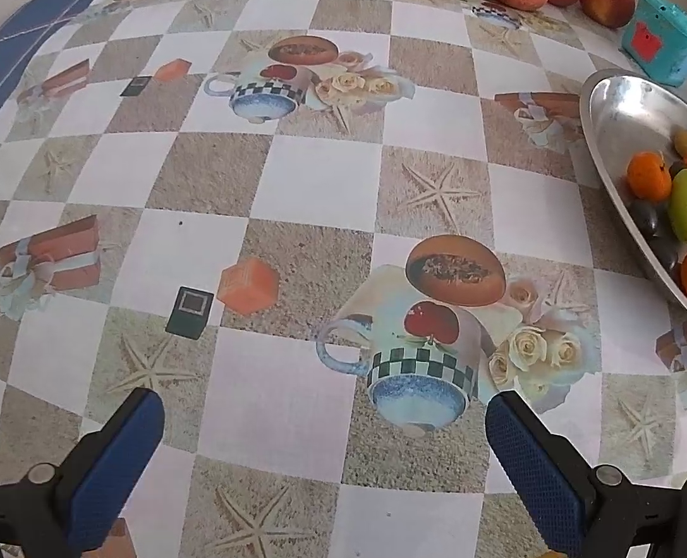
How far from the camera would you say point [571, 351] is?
About 17.7 cm.

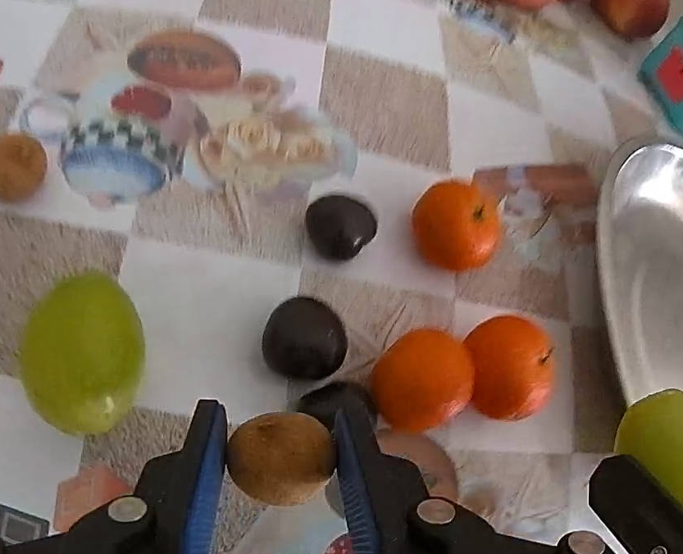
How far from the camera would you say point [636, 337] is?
About 23.8 cm.

